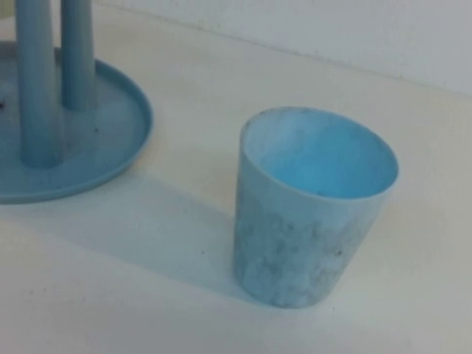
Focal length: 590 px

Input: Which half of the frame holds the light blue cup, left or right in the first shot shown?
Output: Right
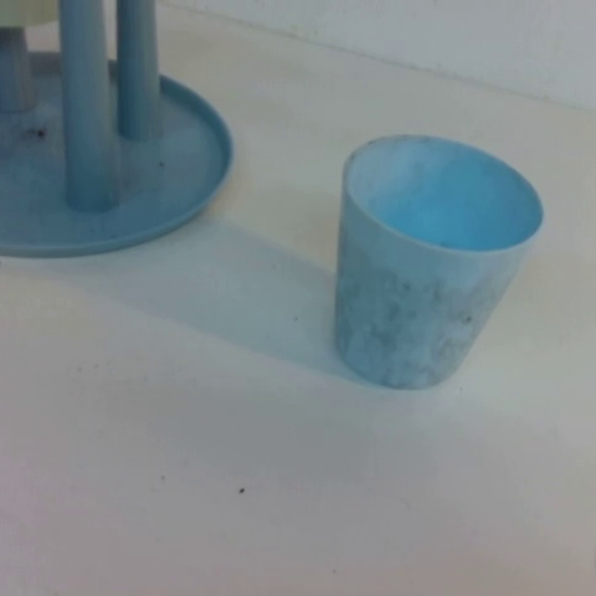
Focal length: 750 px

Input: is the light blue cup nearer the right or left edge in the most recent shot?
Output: Right
